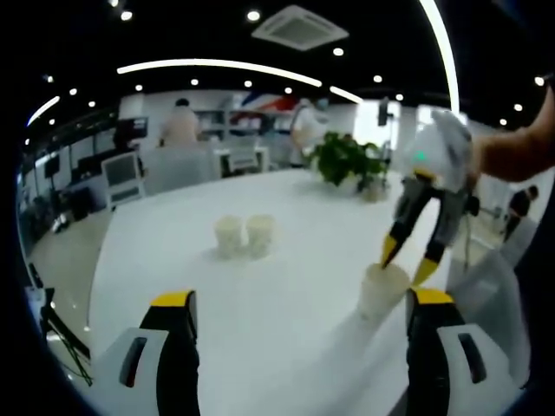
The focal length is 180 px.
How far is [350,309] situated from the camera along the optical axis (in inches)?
11.54

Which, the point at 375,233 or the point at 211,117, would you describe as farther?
the point at 211,117

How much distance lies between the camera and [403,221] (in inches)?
8.13

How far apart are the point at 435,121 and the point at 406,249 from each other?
443mm

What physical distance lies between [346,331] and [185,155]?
3.715 feet

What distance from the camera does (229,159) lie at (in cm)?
271.9

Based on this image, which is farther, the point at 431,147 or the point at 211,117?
the point at 211,117

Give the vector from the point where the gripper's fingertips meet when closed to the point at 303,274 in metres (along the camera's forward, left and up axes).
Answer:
(0.258, -0.019, -0.080)

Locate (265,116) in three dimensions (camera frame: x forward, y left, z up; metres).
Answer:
(5.054, 0.901, 2.949)

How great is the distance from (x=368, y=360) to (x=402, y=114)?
238.48 inches

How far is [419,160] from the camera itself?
140mm

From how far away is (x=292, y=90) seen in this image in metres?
5.529

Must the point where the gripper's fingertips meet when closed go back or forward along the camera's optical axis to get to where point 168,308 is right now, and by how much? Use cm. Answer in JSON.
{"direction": "back", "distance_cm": 4.8}

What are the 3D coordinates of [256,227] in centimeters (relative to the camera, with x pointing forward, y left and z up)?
(39.7, 8.5, -3.1)

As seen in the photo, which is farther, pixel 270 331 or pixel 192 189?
pixel 192 189

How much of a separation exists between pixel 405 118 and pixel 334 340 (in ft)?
19.674

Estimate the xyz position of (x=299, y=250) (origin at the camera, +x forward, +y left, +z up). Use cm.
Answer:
(46.2, -1.1, -9.5)

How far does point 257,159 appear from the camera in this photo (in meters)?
3.032

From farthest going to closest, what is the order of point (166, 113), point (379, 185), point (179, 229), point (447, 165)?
point (166, 113) > point (379, 185) > point (179, 229) > point (447, 165)

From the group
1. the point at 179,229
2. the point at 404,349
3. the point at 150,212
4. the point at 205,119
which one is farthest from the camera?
the point at 205,119

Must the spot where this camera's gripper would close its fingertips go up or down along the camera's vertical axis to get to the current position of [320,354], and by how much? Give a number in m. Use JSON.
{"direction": "down", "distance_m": 0.158}

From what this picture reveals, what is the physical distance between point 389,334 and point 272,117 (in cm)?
577.1

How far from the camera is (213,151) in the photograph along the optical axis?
1.040 m

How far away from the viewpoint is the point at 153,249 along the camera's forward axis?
0.403 metres

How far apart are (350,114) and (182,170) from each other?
6.170 m

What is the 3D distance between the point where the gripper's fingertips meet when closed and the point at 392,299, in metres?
0.171

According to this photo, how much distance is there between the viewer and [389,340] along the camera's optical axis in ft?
0.730
